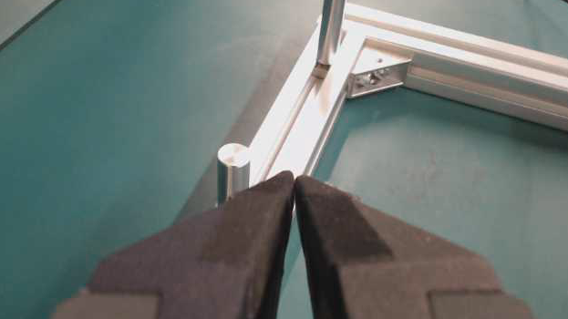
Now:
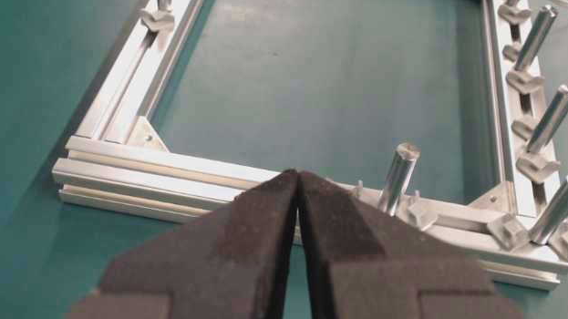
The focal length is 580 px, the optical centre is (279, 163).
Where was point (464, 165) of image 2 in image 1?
out of view
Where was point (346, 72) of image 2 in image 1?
out of view
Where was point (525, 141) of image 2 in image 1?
out of view
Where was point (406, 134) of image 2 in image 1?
out of view
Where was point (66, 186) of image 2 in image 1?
out of view
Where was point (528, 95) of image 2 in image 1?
out of view
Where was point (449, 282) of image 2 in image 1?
on the gripper
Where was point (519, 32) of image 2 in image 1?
out of view
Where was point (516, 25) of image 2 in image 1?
out of view
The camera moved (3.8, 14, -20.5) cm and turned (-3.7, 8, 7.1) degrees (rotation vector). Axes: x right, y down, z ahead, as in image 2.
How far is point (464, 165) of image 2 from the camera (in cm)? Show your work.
Same point in image 1: out of view, so can't triangulate
Depth by eye ~ 40.1 cm
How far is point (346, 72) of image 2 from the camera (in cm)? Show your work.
Same point in image 1: out of view, so can't triangulate
Depth by eye ~ 45.5 cm
